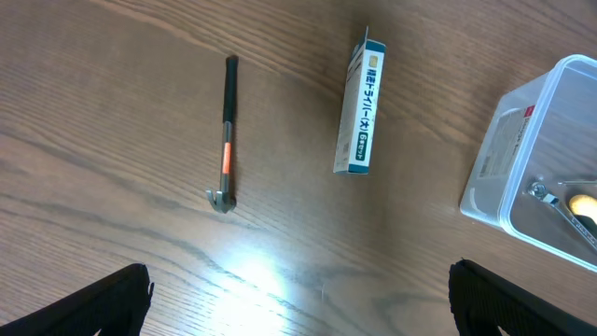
Must the end effector translate rightward to align with the box at (x=366, y=65)? yes
How far does the sticker at (x=513, y=122) sit to either side of the jaws? 0.233 m to the right
How far must you still advance to be level with the sticker at (x=513, y=122)? about 0.247 m
